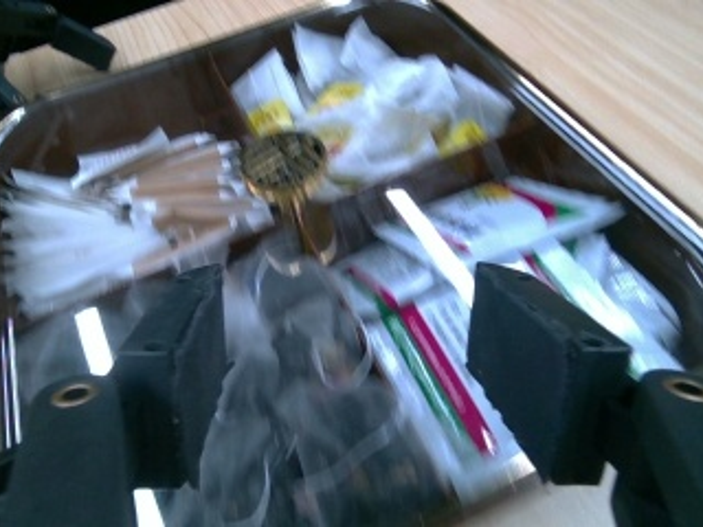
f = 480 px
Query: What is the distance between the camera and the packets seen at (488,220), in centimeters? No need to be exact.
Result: 20
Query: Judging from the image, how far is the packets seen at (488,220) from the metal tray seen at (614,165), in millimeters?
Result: 54
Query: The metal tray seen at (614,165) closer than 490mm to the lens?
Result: yes
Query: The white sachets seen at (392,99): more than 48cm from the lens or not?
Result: no
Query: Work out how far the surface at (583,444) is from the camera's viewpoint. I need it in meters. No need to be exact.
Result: 0.08
